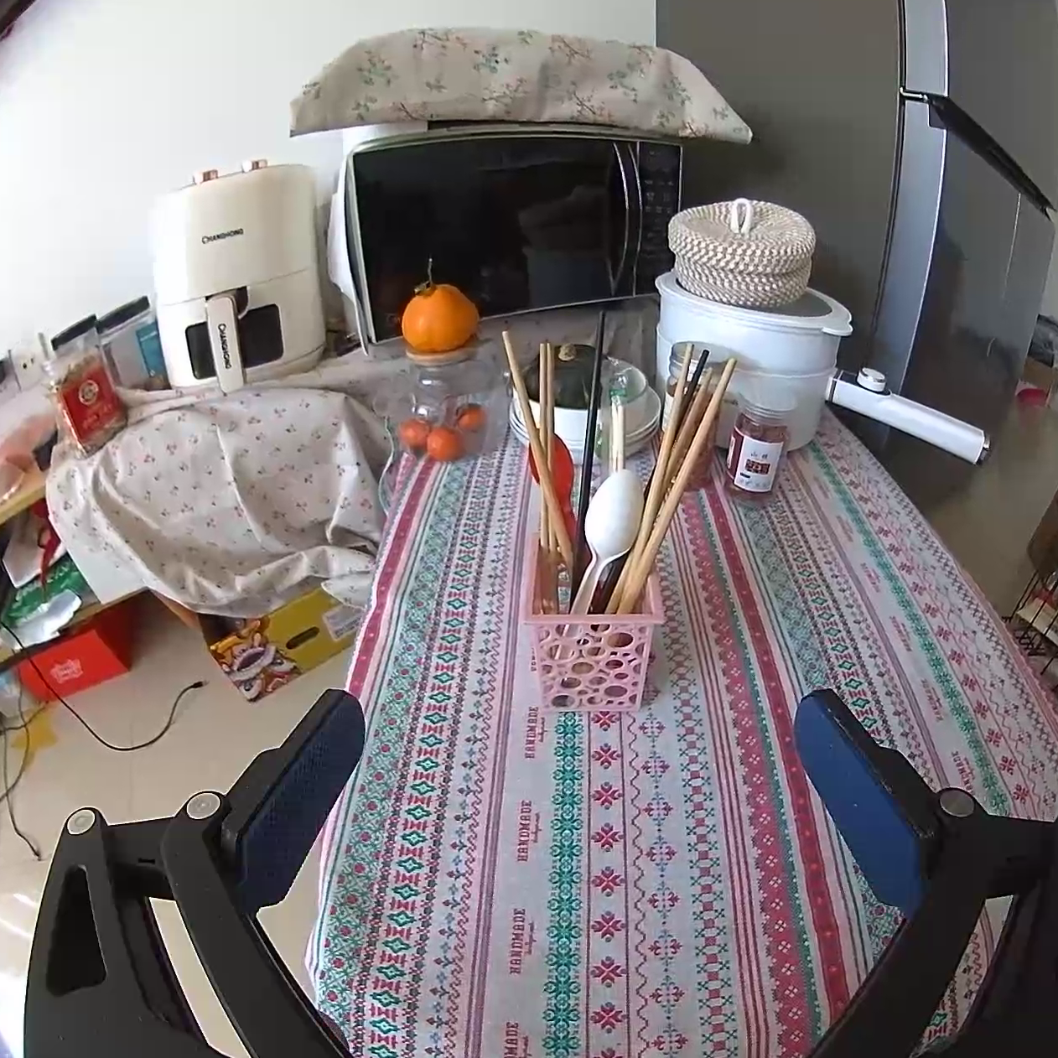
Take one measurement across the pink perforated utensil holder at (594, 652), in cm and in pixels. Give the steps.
Actual size ≈ 7.6 cm
Opposite edges: (520, 618), (652, 639)
Apparent size = √((652 - 520)² + (639 - 618)²) = 134 px
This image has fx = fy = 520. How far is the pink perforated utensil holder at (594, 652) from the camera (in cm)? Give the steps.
Depth = focal length · actual size / apparent size = 520 · 7.6 / 134 = 29.5 cm
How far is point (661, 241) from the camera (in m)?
0.64
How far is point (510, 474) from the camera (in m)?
0.55
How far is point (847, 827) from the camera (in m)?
0.08
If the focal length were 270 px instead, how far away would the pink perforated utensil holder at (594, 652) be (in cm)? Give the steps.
Depth = focal length · actual size / apparent size = 270 · 7.6 / 134 = 15.3 cm
